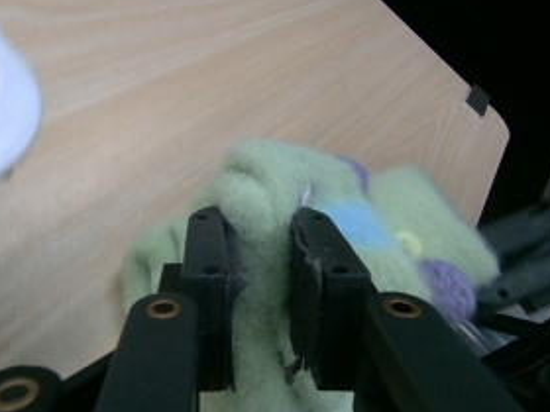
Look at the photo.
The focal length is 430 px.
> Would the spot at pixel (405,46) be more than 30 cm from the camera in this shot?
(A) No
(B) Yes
B
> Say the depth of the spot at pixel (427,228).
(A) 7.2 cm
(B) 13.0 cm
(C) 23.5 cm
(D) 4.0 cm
B
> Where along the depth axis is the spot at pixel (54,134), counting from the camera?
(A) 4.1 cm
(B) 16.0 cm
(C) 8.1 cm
B
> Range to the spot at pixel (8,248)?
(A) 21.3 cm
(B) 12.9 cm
B
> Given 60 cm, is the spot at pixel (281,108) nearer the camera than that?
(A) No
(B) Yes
B
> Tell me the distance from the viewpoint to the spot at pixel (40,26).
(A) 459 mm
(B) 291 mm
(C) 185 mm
C
